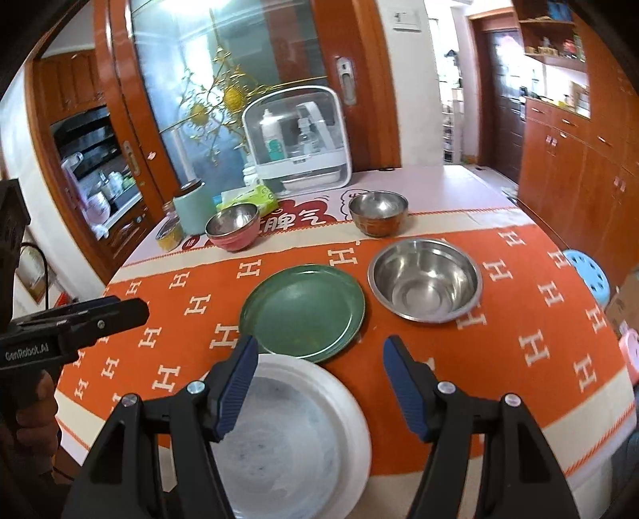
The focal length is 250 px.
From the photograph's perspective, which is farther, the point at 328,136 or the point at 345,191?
the point at 345,191

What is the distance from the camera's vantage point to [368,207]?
1.492ft

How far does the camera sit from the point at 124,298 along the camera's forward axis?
0.464 metres

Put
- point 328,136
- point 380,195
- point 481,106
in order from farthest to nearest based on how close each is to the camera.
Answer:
point 481,106, point 328,136, point 380,195

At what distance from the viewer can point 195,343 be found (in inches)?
13.11

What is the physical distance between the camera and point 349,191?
62.0cm

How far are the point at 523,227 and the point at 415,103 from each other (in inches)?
18.95

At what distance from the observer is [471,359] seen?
23.7 cm

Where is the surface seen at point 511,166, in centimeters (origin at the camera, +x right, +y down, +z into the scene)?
(228.3, -130.0, 203.9)

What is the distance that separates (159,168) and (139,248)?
30.7 cm

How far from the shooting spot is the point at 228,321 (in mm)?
355

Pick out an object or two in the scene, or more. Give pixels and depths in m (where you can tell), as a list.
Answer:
- small copper-sided bowl (378, 212)
- white plate (296, 435): 0.208 m
- pink-sided steel bowl (234, 226)
- green plate (303, 313): 0.336 m
- large steel bowl (425, 280): 0.338 m
- blue stool (590, 278)

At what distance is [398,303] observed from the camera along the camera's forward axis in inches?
12.63

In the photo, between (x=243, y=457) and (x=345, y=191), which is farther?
(x=345, y=191)

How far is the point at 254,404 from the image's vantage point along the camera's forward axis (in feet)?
0.782

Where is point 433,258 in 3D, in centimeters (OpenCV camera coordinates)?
(16.7, -2.4, 33.1)

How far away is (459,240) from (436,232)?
48 mm

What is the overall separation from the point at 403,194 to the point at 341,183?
0.571ft
